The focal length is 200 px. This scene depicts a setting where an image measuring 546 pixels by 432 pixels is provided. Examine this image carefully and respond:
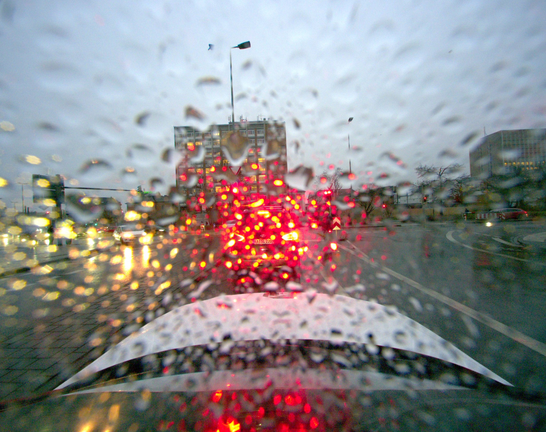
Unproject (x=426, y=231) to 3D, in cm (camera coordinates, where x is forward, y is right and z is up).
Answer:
(1411, 1035, -116)

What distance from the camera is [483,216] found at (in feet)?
72.4

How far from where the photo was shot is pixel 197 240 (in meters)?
28.5

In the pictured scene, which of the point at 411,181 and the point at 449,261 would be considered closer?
the point at 449,261

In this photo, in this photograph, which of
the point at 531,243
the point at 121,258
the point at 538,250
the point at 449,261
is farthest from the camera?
the point at 121,258

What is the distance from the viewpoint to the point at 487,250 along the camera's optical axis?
7.86 m

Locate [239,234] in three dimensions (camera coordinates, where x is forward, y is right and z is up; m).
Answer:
(4.93, -0.91, -0.47)

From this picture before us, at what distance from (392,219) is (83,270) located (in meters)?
45.0

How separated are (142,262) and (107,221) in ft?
195

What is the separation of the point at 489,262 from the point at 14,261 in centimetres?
1885

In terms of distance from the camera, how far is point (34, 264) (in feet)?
27.5

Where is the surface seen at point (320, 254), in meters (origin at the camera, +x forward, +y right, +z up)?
(12.48, 2.65, -2.38)

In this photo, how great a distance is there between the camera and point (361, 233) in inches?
474

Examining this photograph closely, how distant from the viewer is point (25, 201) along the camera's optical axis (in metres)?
52.4

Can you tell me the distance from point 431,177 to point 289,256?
5448 centimetres

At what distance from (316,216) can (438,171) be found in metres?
48.0

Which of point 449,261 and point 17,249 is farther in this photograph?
point 17,249

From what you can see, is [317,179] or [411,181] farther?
[411,181]

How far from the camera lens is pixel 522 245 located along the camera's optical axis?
8.57 metres

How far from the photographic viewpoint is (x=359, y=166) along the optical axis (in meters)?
11.9

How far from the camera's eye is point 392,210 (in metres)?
48.0

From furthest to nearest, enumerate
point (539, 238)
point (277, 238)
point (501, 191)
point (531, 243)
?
1. point (501, 191)
2. point (539, 238)
3. point (531, 243)
4. point (277, 238)

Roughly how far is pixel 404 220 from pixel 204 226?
109 feet
